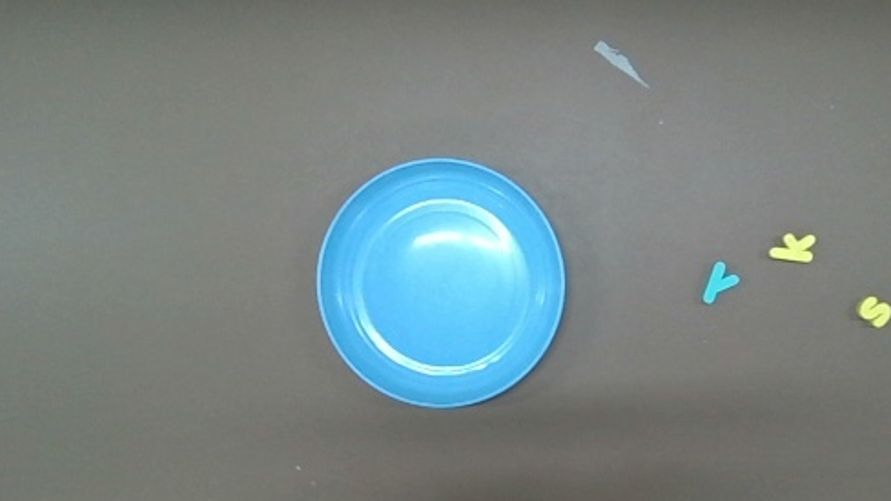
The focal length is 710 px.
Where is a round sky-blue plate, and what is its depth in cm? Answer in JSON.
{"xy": [443, 286], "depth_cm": 57.8}
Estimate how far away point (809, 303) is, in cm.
57.1
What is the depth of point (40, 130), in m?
0.596
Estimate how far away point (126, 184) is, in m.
0.595
